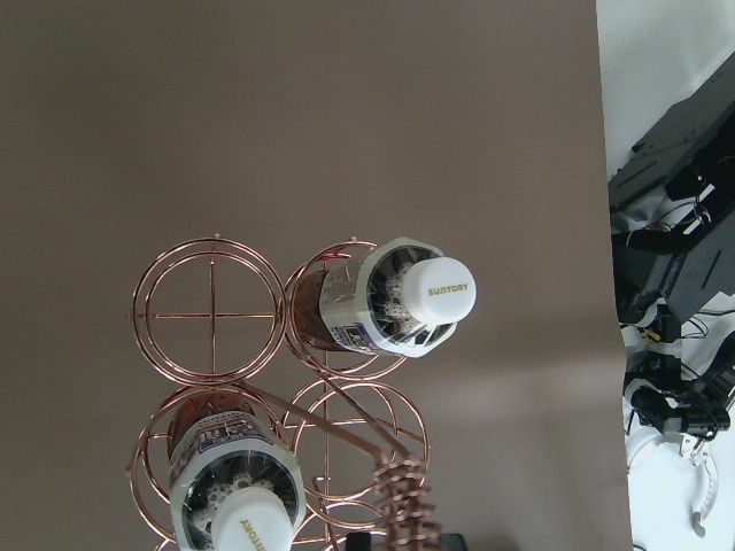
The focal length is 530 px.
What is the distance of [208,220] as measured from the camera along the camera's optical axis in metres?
0.54

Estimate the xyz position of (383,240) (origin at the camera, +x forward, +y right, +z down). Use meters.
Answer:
(0.576, 0.016, -0.041)

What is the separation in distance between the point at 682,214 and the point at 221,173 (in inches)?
22.83

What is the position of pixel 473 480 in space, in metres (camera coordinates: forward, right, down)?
(0.594, 0.117, 0.224)

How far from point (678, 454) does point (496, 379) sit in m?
0.38

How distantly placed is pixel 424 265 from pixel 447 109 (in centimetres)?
38.3

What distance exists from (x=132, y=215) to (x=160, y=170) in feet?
0.17

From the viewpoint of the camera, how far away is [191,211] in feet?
1.74

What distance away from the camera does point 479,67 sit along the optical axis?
1.984 ft

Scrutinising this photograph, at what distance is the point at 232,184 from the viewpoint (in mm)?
542

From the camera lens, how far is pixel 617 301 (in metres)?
0.69

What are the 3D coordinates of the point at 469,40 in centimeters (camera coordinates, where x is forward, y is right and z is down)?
(60.2, 11.4, -26.9)

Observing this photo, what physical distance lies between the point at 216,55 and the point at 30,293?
29.2cm

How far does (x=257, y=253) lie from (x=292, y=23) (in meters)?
0.24

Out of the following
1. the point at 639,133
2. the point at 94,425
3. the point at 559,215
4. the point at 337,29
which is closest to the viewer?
the point at 94,425

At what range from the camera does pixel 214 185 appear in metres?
0.54

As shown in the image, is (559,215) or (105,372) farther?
(559,215)

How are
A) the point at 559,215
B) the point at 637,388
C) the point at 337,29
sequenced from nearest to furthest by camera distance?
1. the point at 337,29
2. the point at 559,215
3. the point at 637,388

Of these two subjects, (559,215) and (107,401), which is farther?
(559,215)

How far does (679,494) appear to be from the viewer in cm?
77.1

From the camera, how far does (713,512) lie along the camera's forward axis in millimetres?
786

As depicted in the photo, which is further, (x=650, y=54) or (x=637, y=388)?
(x=650, y=54)

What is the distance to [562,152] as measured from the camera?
0.63m
